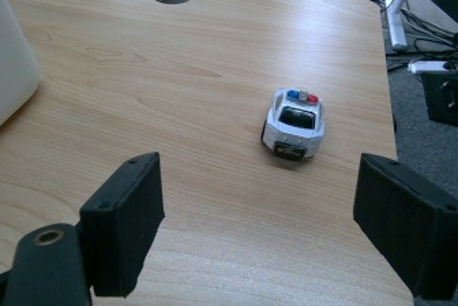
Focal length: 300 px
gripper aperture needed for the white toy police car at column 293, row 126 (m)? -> 0.040 m
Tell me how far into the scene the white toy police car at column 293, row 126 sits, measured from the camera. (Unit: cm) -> 19.9 cm
